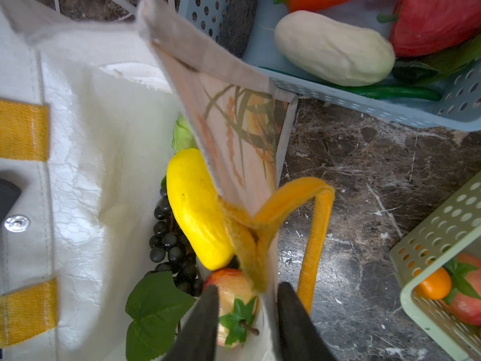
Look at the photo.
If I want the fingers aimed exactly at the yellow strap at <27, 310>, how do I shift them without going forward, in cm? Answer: left: 18.0 / down: 7.7
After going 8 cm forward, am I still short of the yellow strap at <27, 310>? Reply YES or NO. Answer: NO
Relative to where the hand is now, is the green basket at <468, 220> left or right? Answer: right
